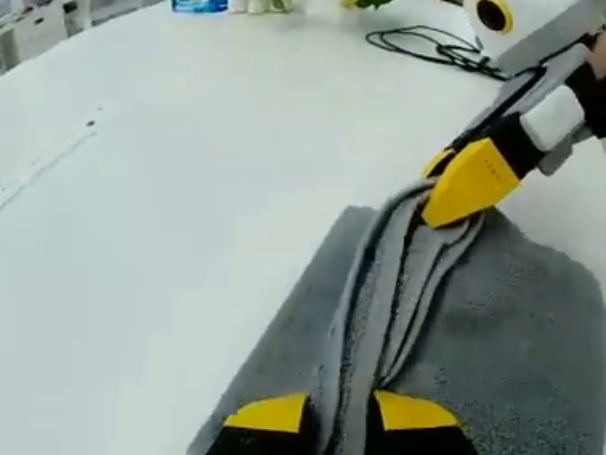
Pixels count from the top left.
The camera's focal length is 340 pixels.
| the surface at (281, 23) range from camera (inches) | 23.6 |
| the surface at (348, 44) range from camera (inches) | 20.5 |
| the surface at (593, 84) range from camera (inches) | 4.8 |
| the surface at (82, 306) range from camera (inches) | 6.8 |
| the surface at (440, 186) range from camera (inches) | 5.8 |
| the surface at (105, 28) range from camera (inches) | 25.9 |
